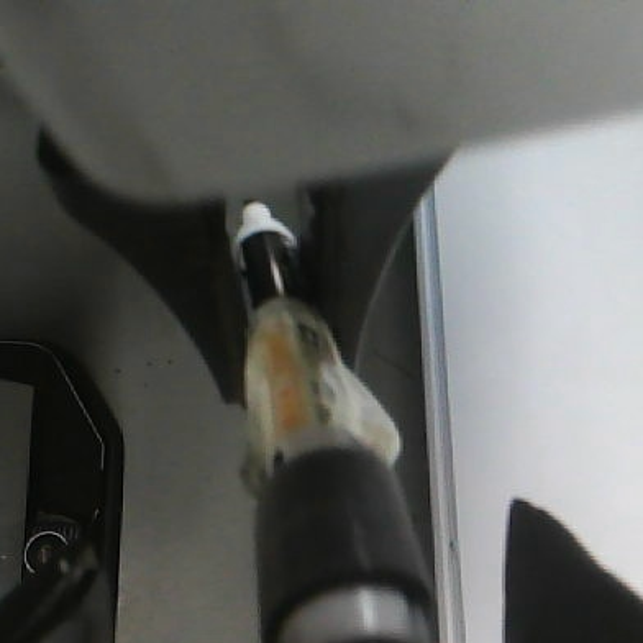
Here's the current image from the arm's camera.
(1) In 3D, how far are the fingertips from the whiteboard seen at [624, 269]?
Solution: ~0.333 m
